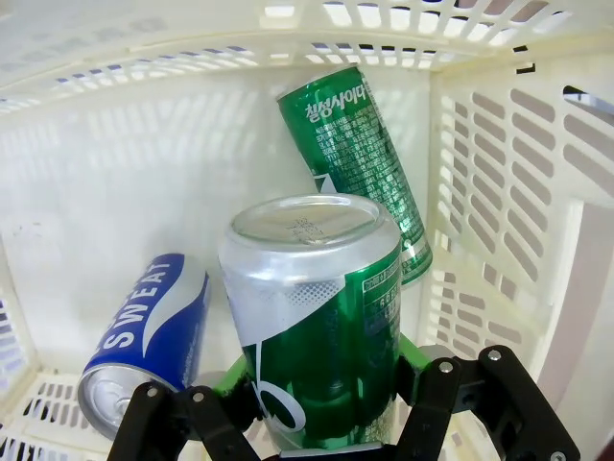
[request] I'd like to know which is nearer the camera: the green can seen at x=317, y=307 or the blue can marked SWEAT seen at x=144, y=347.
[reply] The green can.
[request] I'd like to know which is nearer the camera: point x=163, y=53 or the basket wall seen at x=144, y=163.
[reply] Point x=163, y=53.
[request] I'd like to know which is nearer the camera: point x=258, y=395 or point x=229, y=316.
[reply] Point x=258, y=395.
